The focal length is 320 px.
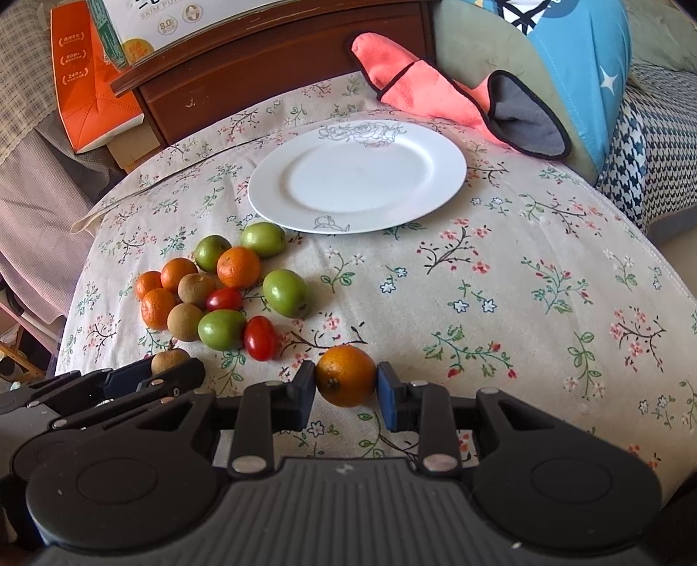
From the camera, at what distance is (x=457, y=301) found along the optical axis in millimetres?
196

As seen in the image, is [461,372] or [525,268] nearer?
[461,372]

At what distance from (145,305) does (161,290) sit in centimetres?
1.7

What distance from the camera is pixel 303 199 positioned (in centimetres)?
27.8

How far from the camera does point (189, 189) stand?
0.355 metres

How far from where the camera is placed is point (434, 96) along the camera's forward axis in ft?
1.144

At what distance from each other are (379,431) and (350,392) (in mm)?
43

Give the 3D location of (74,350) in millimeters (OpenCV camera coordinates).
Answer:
(-275, 59, 243)

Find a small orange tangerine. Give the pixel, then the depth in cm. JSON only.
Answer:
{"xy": [346, 375], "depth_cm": 13.1}

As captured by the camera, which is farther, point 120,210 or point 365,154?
point 120,210

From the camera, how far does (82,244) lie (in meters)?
0.493

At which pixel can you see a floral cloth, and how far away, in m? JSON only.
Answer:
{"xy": [501, 283], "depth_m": 0.198}

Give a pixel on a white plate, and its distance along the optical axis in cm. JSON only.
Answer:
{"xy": [357, 174], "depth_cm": 29.2}

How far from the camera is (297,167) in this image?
0.315 metres

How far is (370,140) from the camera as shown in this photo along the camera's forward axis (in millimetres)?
331

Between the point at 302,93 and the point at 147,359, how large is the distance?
388 mm

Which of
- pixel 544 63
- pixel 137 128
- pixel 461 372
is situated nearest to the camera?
pixel 461 372

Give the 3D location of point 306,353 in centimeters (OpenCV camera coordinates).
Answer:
(-2.3, 3.7, 19.4)

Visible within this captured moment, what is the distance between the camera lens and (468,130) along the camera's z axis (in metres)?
0.332

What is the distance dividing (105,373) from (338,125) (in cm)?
34.4

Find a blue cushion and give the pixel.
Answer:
(579, 65)
